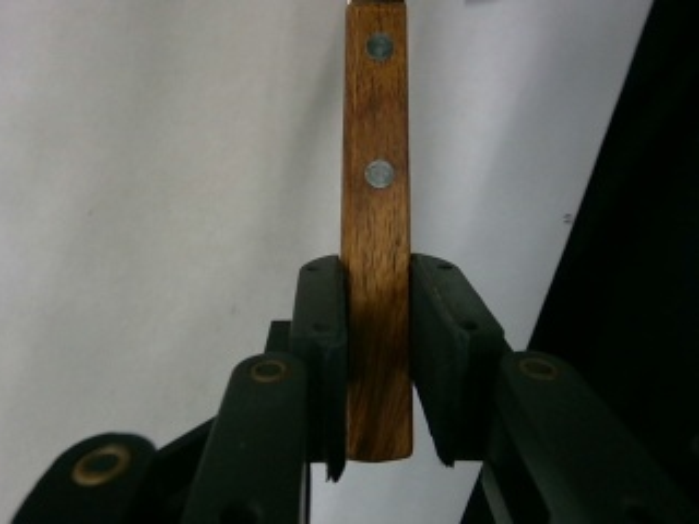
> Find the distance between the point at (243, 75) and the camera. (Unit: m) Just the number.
0.150
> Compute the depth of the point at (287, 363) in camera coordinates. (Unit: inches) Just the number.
2.6
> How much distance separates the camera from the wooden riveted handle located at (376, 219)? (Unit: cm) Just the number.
8.5
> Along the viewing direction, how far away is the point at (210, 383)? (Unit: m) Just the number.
0.146
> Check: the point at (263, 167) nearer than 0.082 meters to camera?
No.
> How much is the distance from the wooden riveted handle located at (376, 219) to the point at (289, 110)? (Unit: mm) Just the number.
79
